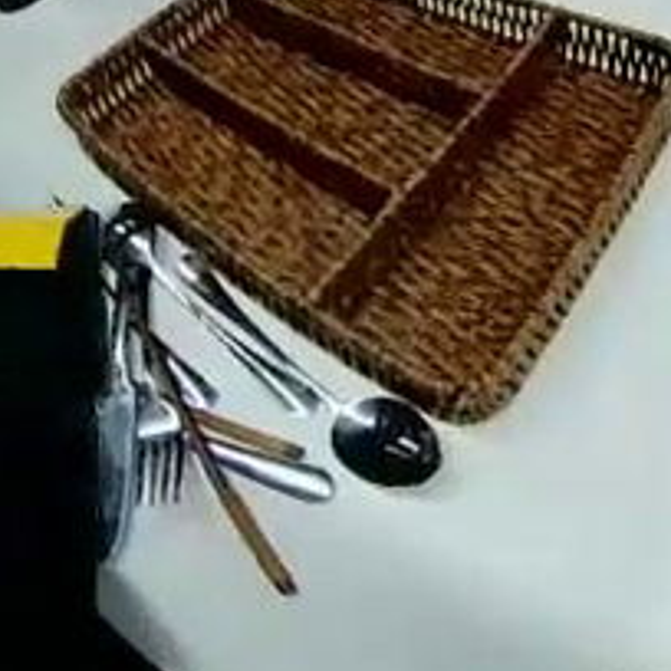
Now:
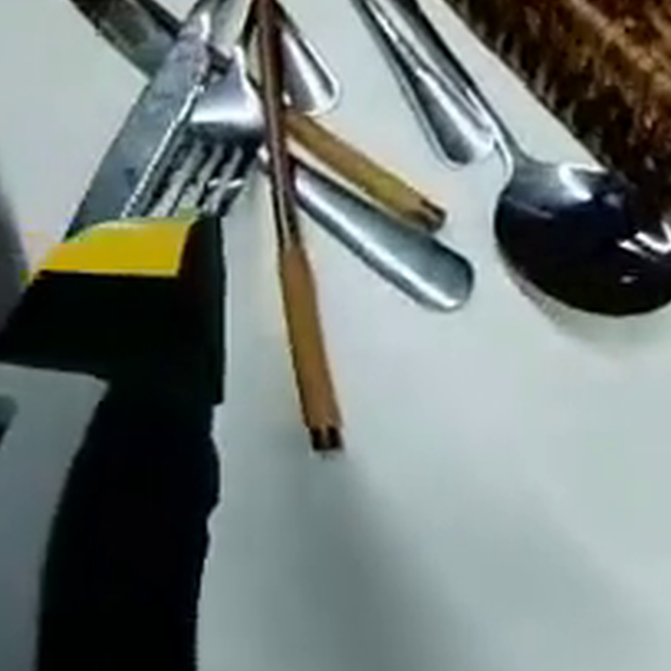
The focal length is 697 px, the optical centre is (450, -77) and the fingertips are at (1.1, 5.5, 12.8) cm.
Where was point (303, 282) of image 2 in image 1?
[237, 505]
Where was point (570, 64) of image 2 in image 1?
[339, 347]
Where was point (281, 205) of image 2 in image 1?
[208, 465]
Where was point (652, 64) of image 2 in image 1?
[389, 335]
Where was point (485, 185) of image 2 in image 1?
[319, 423]
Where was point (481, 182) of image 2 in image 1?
[317, 422]
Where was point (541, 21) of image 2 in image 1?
[313, 325]
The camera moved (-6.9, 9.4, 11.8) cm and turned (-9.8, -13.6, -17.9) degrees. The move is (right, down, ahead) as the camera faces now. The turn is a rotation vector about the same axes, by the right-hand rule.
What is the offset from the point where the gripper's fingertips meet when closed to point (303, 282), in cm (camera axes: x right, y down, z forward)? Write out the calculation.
Match in image 1: (237, 505)
Lens distortion: too large to triangulate
Depth ≈ 17.6 cm
Right of the camera ≈ -4.2 cm
Down from the camera ≈ 10.2 cm
Offset = (right, down, depth) − fingertips = (-4.2, 10.2, 17.6) − (1.1, 5.5, 12.8) = (-5.3, 4.7, 4.8) cm
Would closing now pinch that exact spot? no
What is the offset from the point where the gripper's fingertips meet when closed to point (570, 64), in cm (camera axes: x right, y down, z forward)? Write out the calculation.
Match in image 1: (339, 347)
Lens distortion: too large to triangulate
Depth ≈ 20.8 cm
Right of the camera ≈ 3.7 cm
Down from the camera ≈ 4.3 cm
Offset = (right, down, depth) − fingertips = (3.7, 4.3, 20.8) − (1.1, 5.5, 12.8) = (2.6, -1.2, 8.0) cm
Would closing now pinch that exact spot? no
